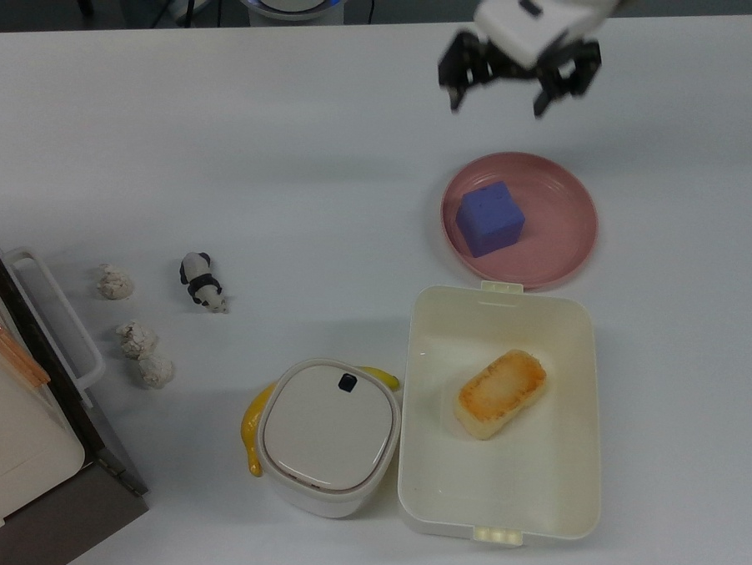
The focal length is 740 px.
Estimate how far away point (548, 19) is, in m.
0.585
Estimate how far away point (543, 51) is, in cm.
59.4
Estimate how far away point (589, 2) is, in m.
0.584
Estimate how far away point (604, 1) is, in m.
0.587
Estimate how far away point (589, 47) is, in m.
0.712
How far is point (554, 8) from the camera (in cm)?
58.5
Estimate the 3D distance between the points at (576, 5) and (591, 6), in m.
0.013
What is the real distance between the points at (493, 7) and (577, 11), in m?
0.065
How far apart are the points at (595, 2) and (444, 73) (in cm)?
17.4
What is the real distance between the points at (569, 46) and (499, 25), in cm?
9.6
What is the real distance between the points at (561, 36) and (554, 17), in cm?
1.9
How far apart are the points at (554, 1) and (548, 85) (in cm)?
15.4
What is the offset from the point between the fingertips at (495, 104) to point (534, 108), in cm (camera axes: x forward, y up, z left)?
0.3, -0.4, -4.3
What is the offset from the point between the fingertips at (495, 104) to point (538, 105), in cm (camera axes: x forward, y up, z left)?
-0.3, -0.2, -4.5
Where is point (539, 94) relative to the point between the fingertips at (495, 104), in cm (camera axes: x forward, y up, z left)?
-0.9, 0.8, -4.5
